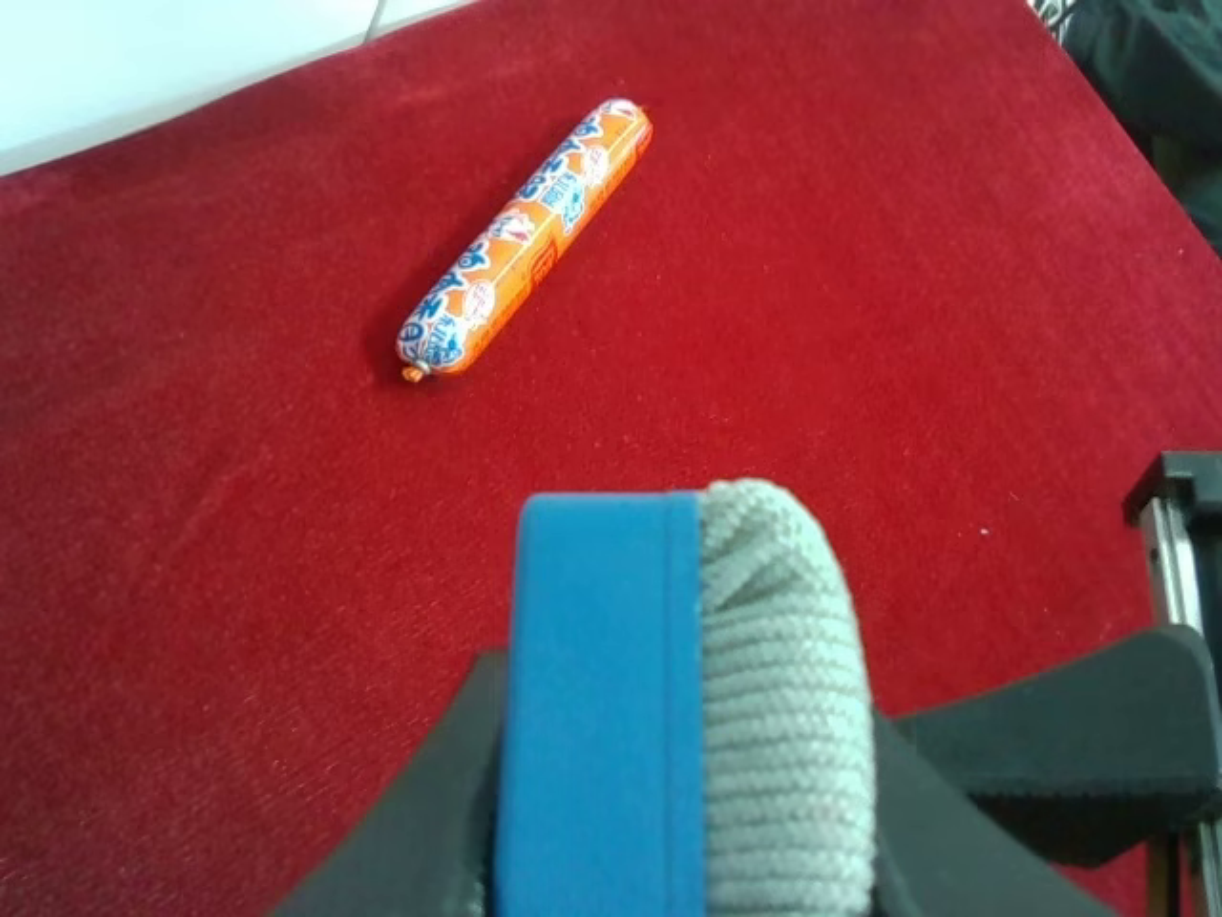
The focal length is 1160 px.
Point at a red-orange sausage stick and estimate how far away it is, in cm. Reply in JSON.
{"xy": [526, 237], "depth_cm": 44.5}
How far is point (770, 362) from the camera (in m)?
0.511
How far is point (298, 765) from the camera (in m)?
0.358
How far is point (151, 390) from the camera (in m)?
0.383
